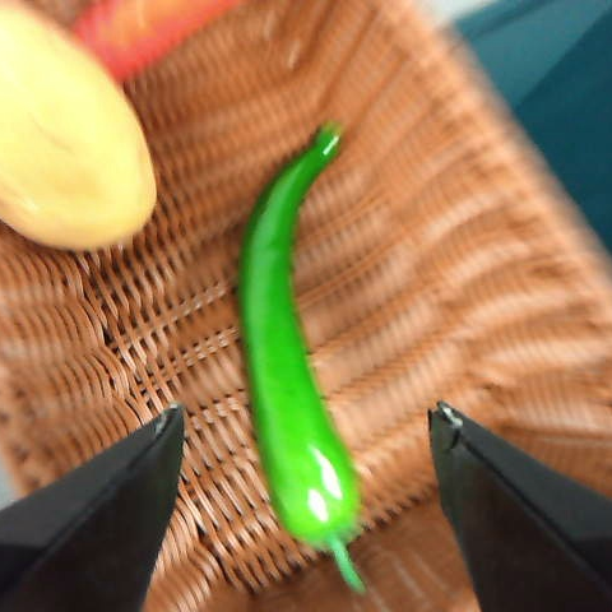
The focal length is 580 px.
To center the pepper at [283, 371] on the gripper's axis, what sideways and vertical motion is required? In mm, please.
left 9 mm; down 25 mm

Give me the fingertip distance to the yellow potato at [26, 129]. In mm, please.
approx. 136 mm

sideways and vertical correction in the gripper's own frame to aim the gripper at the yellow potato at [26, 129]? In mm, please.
left 91 mm; up 60 mm

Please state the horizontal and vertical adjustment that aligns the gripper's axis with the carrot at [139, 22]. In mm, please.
left 67 mm; up 97 mm

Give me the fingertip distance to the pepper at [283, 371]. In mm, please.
approx. 81 mm

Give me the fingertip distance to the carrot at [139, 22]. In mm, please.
approx. 184 mm

